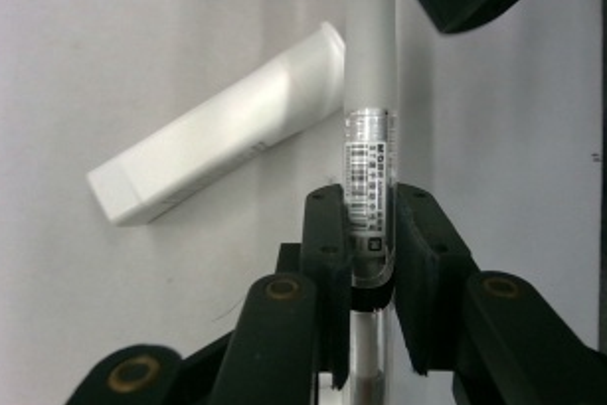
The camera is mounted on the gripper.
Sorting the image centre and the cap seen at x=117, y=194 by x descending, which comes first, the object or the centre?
the centre

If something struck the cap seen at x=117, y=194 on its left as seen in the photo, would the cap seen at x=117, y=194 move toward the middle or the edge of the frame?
the middle

